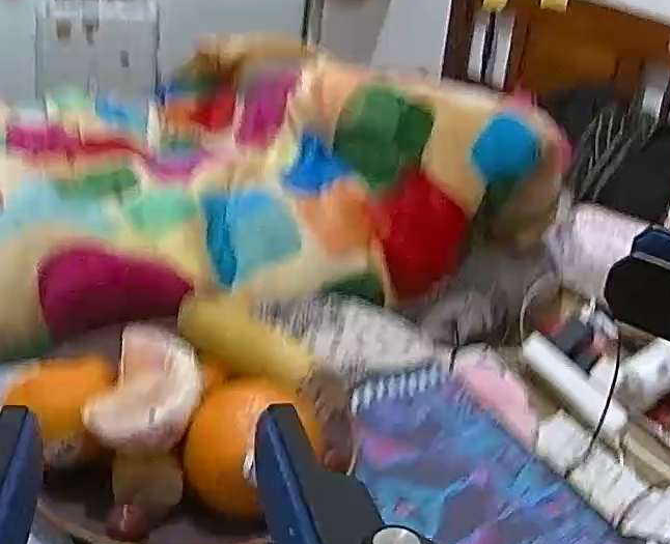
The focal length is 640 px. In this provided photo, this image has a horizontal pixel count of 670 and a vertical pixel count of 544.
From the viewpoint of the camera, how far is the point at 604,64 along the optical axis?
1411 mm

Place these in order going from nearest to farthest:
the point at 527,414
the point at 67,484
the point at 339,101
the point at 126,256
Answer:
the point at 67,484, the point at 126,256, the point at 527,414, the point at 339,101

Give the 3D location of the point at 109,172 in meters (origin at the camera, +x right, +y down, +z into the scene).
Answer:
(-0.289, -0.131, 0.783)

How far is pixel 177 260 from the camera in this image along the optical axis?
64.1 cm

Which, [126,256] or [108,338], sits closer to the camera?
[108,338]

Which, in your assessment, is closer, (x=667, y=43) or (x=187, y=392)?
(x=187, y=392)

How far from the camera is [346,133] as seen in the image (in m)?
0.91

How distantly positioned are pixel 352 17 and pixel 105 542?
2.13 m

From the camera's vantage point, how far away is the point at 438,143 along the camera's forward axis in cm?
80.6

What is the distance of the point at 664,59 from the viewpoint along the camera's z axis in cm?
127.3

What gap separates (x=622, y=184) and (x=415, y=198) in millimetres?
563

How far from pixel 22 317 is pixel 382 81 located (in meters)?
0.61

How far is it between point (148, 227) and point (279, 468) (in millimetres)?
609

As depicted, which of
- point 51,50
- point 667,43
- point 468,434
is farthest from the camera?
point 51,50

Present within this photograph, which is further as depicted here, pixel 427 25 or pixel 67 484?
pixel 427 25

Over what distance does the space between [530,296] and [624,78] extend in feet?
2.63

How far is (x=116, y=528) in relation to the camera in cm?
26.9

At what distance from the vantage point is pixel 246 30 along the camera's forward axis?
7.343 ft

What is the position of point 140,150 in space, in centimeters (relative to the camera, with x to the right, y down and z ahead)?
(-32.0, -20.4, 101.6)

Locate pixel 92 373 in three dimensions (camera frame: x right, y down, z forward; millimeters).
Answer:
(-124, 54, 312)

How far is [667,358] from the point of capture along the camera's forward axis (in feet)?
2.67

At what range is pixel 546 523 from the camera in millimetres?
341

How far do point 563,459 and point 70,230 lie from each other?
595mm
